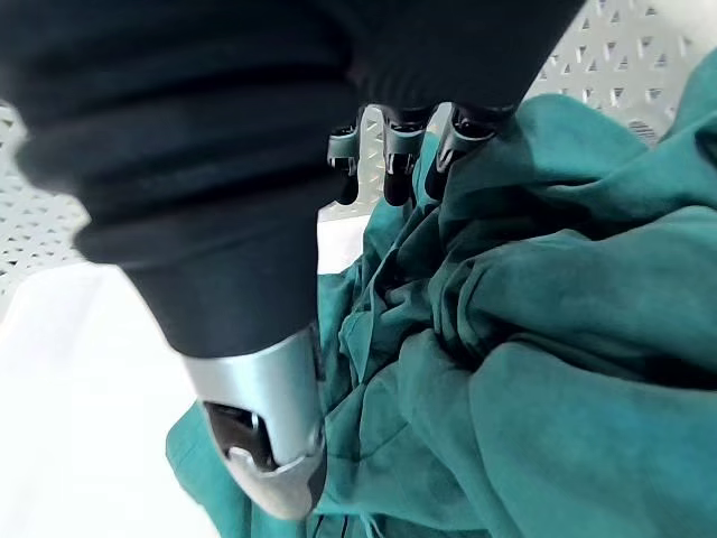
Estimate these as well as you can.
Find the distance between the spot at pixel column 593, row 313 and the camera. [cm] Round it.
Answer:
7 cm.
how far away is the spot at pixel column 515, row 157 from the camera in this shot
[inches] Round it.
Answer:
4 in.
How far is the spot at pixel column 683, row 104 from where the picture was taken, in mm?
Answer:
86 mm.
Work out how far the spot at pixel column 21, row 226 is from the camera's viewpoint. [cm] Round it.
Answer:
27 cm.
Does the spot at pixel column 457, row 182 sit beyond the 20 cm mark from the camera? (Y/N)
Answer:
N.
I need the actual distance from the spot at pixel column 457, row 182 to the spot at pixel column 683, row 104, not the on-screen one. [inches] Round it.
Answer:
2 in.
